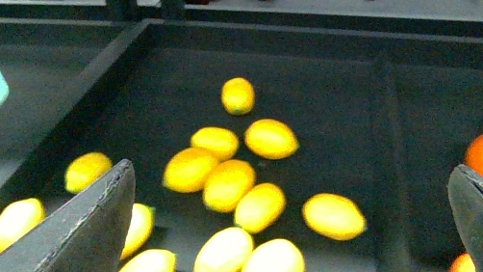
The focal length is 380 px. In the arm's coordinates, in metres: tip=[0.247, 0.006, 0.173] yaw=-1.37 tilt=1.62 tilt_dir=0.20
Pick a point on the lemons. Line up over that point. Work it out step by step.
Lemons: at (270, 271)
Where the gripper would land: below the picture
Error right in the picture ≈ -0.006 m
Error up in the picture ≈ 0.209 m
Picture right, in the arm's axes = (cos(yaw), sin(yaw)) = (cos(-1.37), sin(-1.37)) = (0.199, -0.980)
Picture up, in the arm's axes = (-sin(yaw), cos(yaw)) = (0.980, 0.199)
Move = error right × picture right + error up × picture up = -0.006 × (0.199, -0.980) + 0.209 × (0.980, 0.199) = (0.204, 0.047) m
Target = tip + move = (0.247, 0.006) + (0.204, 0.047) = (0.451, 0.053) m
Length of the move = √(0.204² + 0.047²) = 0.209 m
Already lined up (within 0.02 m)? 0.209 ≥ 0.02, so no
